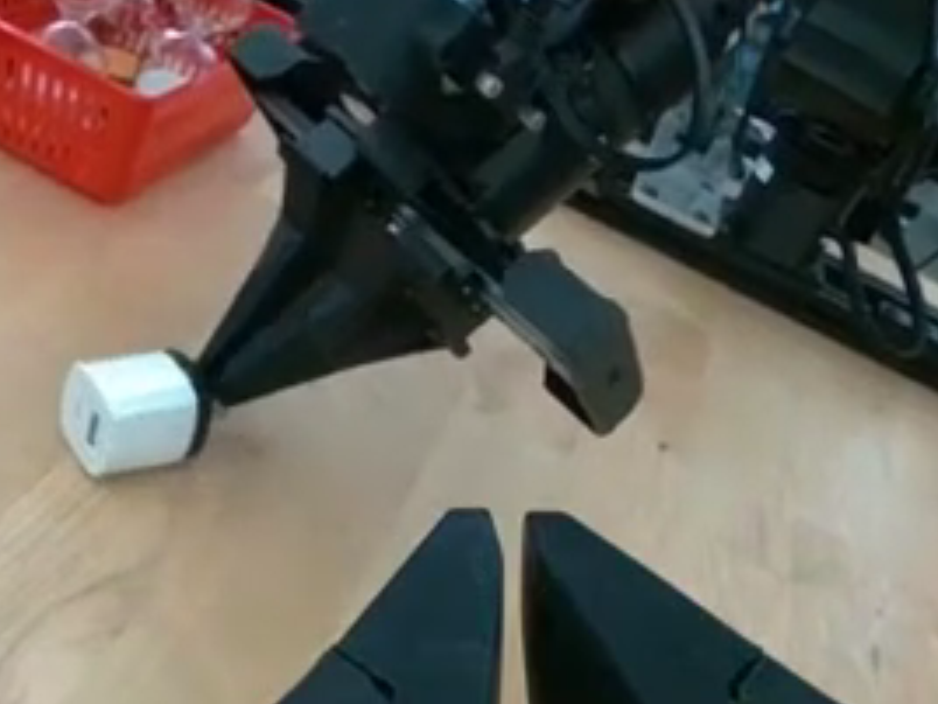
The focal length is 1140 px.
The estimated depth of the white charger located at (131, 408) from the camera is 32 cm.
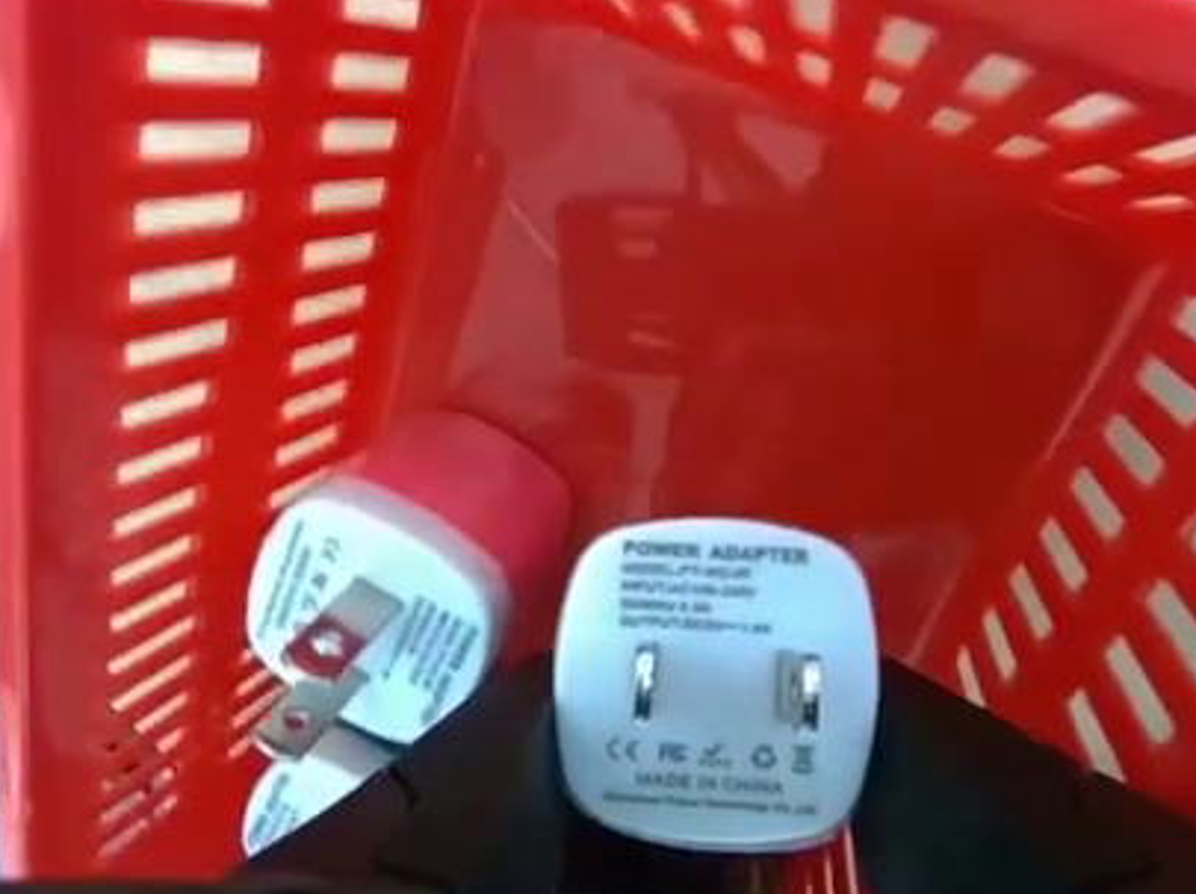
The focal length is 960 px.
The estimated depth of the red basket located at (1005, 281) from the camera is 11 cm.
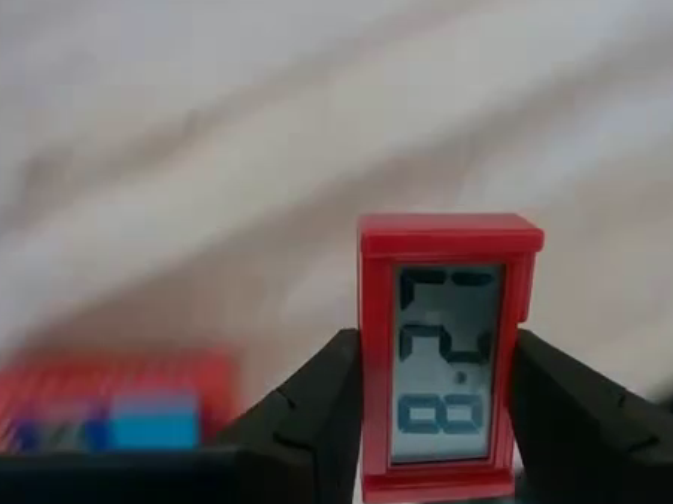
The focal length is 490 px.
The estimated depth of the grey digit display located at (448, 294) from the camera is 10 cm.
